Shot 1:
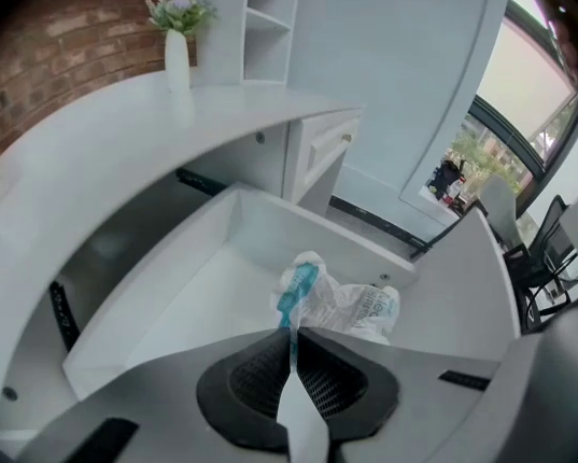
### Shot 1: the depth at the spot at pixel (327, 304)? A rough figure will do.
112 mm

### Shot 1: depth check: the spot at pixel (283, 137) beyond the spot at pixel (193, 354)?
yes

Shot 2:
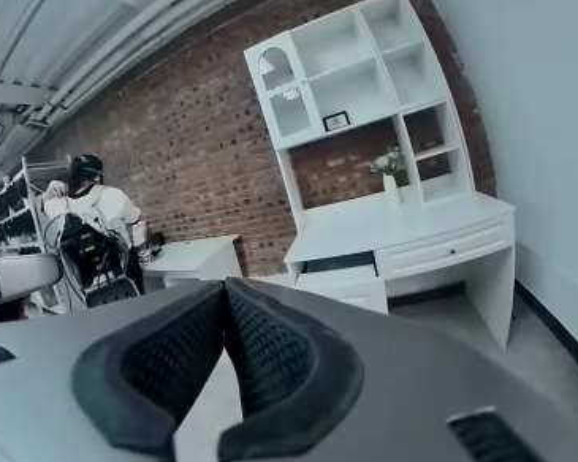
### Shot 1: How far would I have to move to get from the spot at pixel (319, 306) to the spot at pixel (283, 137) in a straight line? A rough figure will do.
199 mm

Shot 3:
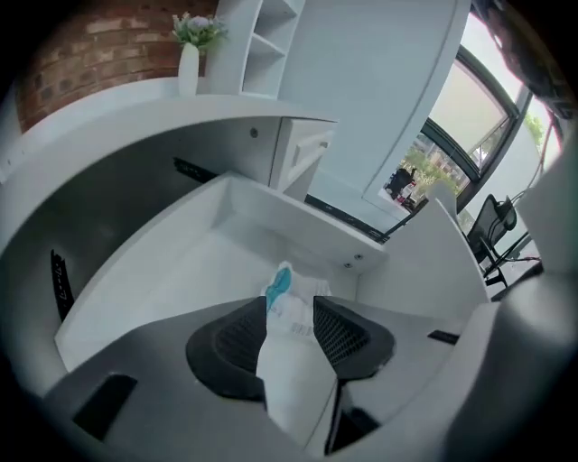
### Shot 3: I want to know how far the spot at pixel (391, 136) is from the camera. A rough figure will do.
712 mm

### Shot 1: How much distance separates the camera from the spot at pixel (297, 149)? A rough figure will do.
206 mm

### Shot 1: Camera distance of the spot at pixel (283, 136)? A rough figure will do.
194 mm

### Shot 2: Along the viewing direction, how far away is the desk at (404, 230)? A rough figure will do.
1070 mm

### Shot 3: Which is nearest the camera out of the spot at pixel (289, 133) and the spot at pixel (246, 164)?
the spot at pixel (289, 133)

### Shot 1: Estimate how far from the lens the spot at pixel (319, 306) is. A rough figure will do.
112 mm

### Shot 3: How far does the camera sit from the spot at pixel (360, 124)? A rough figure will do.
724 mm

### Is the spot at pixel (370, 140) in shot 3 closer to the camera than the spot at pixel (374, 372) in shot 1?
no

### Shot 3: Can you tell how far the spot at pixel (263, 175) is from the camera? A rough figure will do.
229 mm

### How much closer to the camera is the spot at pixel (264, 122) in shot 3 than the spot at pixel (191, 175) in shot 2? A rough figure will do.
1598 mm

